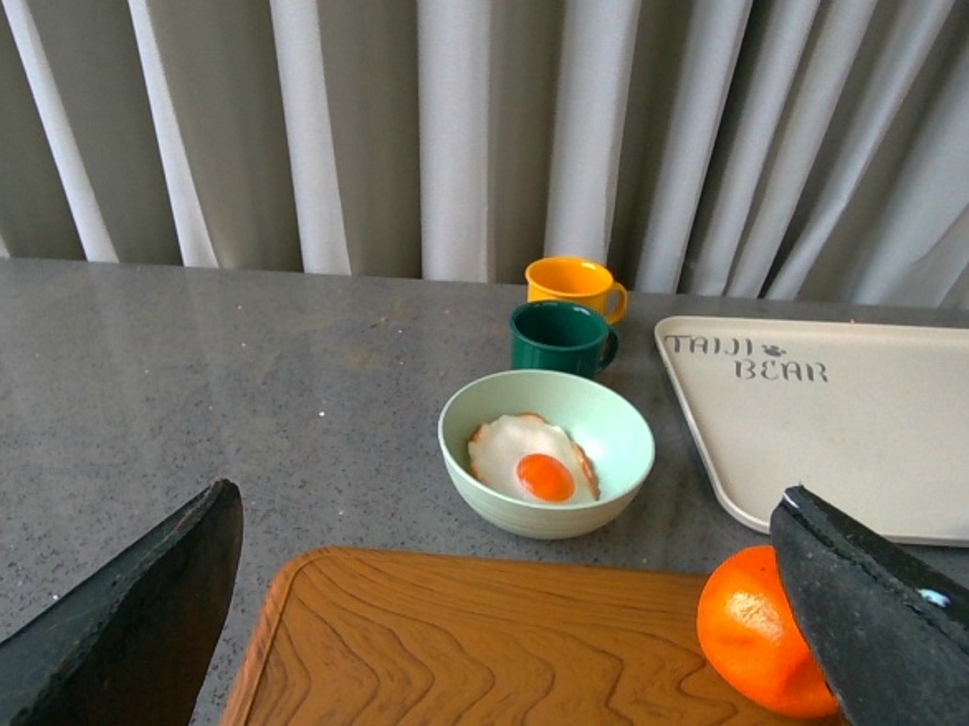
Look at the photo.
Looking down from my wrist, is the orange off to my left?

no

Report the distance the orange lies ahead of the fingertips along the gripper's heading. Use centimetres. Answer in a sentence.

The axial distance from the jaws to the orange is 10.7 centimeters.

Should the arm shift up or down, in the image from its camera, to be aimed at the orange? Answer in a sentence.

In this camera frame, the fingers aim at the orange once they move down.

